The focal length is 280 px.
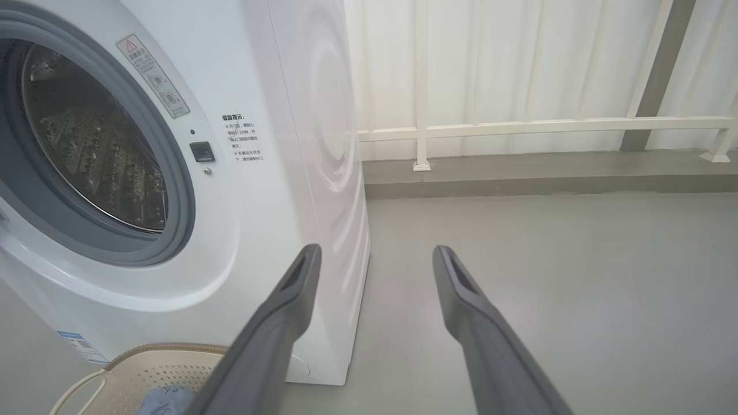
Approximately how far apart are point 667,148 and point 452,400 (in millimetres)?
1319

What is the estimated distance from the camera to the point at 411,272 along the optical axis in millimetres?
744

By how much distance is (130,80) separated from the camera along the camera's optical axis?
0.27 m

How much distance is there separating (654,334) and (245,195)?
756mm

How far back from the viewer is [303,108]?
324 mm

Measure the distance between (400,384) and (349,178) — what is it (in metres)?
0.38

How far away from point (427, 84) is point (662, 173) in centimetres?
85.4

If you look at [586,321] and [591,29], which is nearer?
[586,321]

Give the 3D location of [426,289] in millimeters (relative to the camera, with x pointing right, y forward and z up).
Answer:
(144, 685, -199)

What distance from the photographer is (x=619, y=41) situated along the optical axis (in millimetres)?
866

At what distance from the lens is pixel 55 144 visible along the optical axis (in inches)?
16.60

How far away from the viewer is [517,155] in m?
1.18

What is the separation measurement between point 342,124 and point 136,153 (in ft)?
1.34

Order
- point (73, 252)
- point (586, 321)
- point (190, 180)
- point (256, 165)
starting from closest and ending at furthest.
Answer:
point (256, 165)
point (190, 180)
point (73, 252)
point (586, 321)

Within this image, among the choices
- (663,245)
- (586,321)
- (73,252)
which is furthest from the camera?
(663,245)

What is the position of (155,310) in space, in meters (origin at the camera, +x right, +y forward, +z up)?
(-0.326, 0.432, -0.162)

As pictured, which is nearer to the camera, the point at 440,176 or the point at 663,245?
the point at 663,245

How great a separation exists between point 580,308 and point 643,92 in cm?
83.3

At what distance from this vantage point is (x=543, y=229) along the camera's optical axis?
32.78 inches

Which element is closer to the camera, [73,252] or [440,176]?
[73,252]

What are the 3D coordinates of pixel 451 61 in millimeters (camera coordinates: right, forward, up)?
(293, 976, 499)

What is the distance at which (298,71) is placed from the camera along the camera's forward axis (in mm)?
311

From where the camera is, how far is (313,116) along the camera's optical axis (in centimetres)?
36.0
